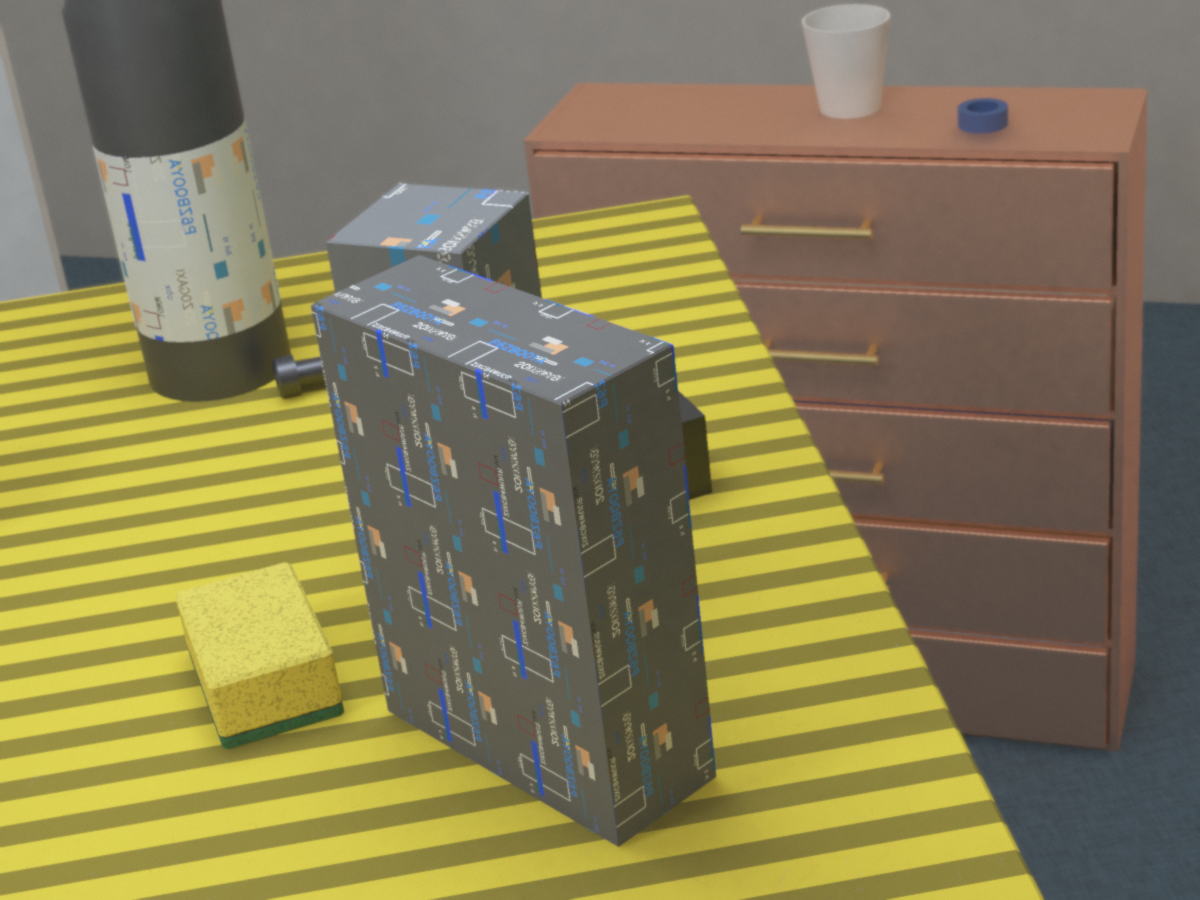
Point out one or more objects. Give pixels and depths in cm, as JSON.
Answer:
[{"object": "box", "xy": [524, 537], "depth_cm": 80.2}]

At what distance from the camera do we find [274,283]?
1.250 m

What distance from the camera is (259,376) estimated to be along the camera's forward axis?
124.9 cm

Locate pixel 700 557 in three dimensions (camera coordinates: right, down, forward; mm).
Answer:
(50, 53, 1033)

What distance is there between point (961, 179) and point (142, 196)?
1.091m

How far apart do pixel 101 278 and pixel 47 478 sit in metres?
2.799

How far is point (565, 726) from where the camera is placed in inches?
32.97

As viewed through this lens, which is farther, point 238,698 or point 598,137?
point 598,137

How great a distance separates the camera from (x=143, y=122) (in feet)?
3.801

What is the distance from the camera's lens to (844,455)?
2273 millimetres

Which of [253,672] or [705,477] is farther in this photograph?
[705,477]

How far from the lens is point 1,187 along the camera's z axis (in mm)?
2134

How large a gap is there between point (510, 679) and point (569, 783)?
0.160ft

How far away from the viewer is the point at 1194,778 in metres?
2.310

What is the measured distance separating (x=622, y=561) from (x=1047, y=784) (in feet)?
5.384

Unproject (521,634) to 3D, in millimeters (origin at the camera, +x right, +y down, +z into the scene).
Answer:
(-31, 74, 833)

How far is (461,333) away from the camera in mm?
808

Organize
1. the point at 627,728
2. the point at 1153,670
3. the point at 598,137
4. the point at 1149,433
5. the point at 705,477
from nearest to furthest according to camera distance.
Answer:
the point at 627,728 < the point at 705,477 < the point at 598,137 < the point at 1153,670 < the point at 1149,433
